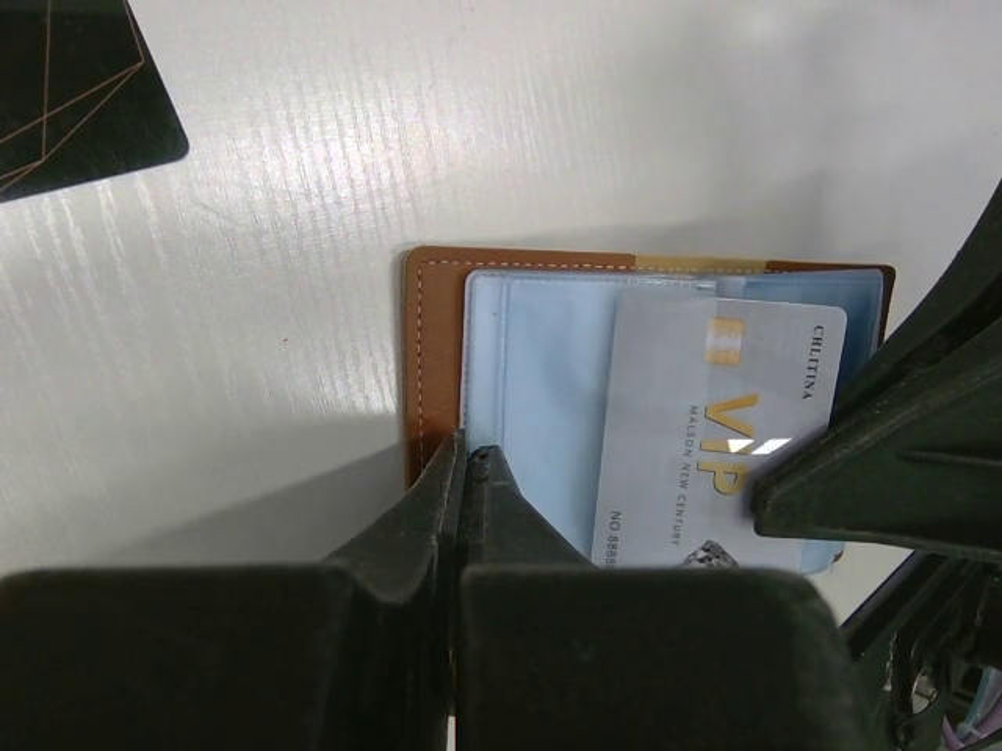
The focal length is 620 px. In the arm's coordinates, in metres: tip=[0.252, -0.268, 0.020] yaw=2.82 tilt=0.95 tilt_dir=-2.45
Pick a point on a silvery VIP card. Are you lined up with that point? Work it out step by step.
Silvery VIP card: pixel (722, 384)
Spot straight below the gripper: (459, 453)
Error right in the picture ≈ 0.046 m
Error up in the picture ≈ 0.019 m
Picture right, in the arm's axes = (cos(yaw), sin(yaw)) = (cos(2.82), sin(2.82)) = (-0.949, 0.316)
Picture up, in the arm's axes = (-sin(yaw), cos(yaw)) = (-0.316, -0.949)
Move = error right * picture right + error up * picture up = 0.046 * (-0.949, 0.316) + 0.019 * (-0.316, -0.949) = (-0.050, -0.003) m
Target = tip + move = (0.252, -0.268) + (-0.050, -0.003) = (0.202, -0.271) m
Distance to move = sqrt((-0.050)^2 + (-0.003)^2) = 0.050 m
Lined up (within 0.02 m)? 0.050 >= 0.02, so no
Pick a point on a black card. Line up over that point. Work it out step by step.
Black card: pixel (88, 113)
Spot straight below the gripper: (459, 453)
Error right in the picture ≈ -0.074 m
Error up in the picture ≈ 0.071 m
Picture right, in the arm's axes = (cos(yaw), sin(yaw)) = (cos(2.82), sin(2.82)) = (-0.949, 0.316)
Picture up, in the arm's axes = (-sin(yaw), cos(yaw)) = (-0.316, -0.949)
Move = error right * picture right + error up * picture up = -0.074 * (-0.949, 0.316) + 0.071 * (-0.316, -0.949) = (0.048, -0.091) m
Target = tip + move = (0.252, -0.268) + (0.048, -0.091) = (0.300, -0.359) m
Distance to move = sqrt(0.048^2 + (-0.091)^2) = 0.103 m
Lined up to begin with (within 0.02 m)? 0.103 >= 0.02, so no
